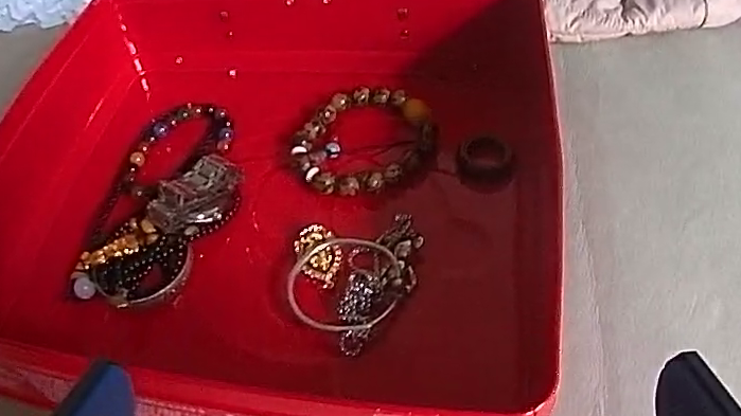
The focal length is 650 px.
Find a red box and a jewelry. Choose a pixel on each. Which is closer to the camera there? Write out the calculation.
Red box: pixel (456, 386), depth ≈ 24.0 cm
Jewelry: pixel (309, 152), depth ≈ 32.2 cm
Comparison: 24.0 < 32.2
Answer: red box
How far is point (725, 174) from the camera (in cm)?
30.3
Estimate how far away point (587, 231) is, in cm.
28.6
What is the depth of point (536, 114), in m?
0.280
